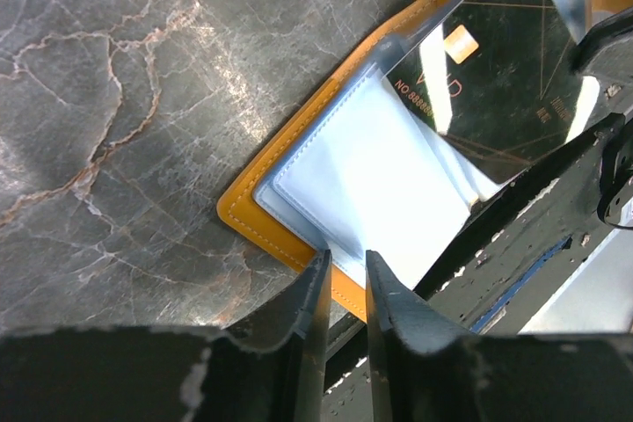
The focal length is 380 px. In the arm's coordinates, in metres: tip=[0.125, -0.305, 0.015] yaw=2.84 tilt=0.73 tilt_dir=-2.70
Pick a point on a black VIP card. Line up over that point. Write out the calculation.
Black VIP card: at (483, 81)
Going straight down, the gripper lands at: (346, 259)
Error right in the picture ≈ 0.041 m
Error up in the picture ≈ 0.066 m
Picture right, in the arm's axes = (cos(yaw), sin(yaw)) = (cos(2.84), sin(2.84)) = (-0.955, 0.297)
Picture up, in the arm's axes = (-sin(yaw), cos(yaw)) = (-0.297, -0.955)
Move = error right × picture right + error up × picture up = 0.041 × (-0.955, 0.297) + 0.066 × (-0.297, -0.955) = (-0.059, -0.051) m
Target = tip + move = (0.125, -0.305) + (-0.059, -0.051) = (0.066, -0.356) m
Length of the move = √((-0.059)² + (-0.051)²) = 0.078 m
Lined up to begin with (within 0.02 m)? 0.078 ≥ 0.02, so no
